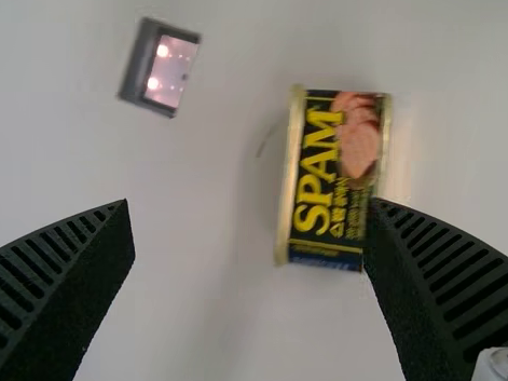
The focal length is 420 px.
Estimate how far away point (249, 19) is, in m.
0.282
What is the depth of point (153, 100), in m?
0.305
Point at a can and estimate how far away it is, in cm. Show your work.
Pixel: (339, 128)
Edge pixels: (324, 265), (342, 91)
Apparent size = √((342 - 324)² + (265 - 91)²) = 175 px
Actual size ≈ 8.9 cm
Depth = focal length · actual size / apparent size = 420 · 8.9 / 175 = 21.4 cm
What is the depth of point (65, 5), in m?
0.328
